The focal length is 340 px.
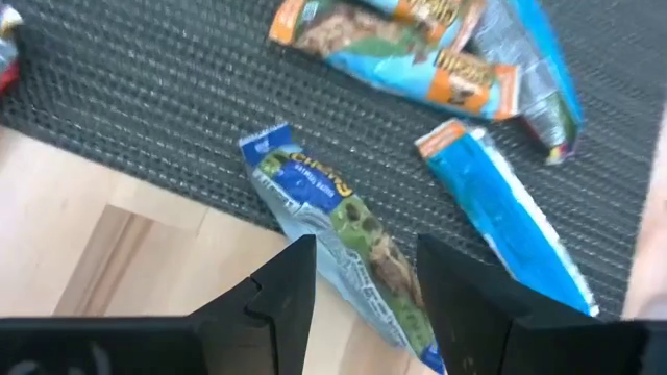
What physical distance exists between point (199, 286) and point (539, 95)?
0.203 metres

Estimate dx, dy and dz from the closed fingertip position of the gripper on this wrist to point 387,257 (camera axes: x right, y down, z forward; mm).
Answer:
(12, 12, 42)

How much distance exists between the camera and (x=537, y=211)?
16.9 cm

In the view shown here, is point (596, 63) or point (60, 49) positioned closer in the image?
point (60, 49)

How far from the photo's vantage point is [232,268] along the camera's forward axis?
0.165m

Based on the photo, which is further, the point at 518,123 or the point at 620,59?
the point at 620,59

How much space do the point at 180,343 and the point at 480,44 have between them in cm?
21.4

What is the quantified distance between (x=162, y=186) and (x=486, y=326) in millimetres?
151

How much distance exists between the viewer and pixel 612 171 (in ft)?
0.706

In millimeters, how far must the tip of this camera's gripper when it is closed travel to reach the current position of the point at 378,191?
78

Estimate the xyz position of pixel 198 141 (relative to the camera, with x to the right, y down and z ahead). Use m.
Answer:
(-0.068, -0.024, 0.169)

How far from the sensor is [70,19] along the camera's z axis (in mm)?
164

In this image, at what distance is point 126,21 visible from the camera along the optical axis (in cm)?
16.9

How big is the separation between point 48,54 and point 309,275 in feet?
0.563

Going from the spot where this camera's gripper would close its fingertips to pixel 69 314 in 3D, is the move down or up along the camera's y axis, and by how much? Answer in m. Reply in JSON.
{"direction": "down", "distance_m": 0.037}

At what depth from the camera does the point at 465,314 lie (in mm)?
75

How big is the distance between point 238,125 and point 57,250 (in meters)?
0.099

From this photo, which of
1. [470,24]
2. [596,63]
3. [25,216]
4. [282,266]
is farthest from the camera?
[596,63]

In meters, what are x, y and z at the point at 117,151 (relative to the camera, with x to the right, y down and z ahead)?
(-0.104, -0.018, 0.161)

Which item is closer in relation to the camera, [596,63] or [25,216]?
[25,216]

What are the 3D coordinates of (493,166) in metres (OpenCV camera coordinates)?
(0.080, -0.012, 0.172)

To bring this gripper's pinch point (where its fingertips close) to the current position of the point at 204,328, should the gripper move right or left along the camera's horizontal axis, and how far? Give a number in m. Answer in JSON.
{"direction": "left", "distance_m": 0.025}

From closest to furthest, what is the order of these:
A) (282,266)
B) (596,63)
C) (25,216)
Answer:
1. (282,266)
2. (25,216)
3. (596,63)

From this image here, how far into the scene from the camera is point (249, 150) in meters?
0.145

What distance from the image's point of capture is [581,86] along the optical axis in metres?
0.219

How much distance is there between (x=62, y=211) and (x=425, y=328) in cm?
17.3

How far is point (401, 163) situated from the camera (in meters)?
0.188
